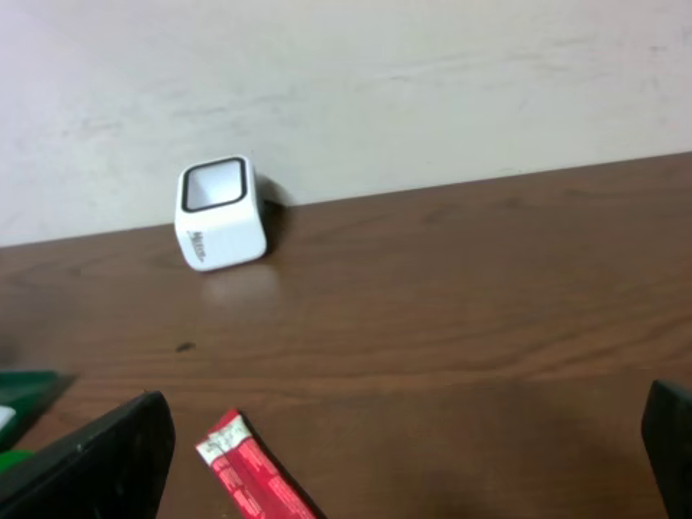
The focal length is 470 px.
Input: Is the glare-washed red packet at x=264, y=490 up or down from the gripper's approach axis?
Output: To aim directly at the glare-washed red packet at x=264, y=490, the end effector must shift, in its own frame, down.
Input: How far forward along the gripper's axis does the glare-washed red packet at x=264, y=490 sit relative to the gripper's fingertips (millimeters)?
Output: 109 mm along the approach axis.
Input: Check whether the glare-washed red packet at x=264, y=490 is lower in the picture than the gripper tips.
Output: Yes.
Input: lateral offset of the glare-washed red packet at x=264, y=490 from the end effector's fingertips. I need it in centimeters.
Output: For the glare-washed red packet at x=264, y=490: 8 cm to the left.
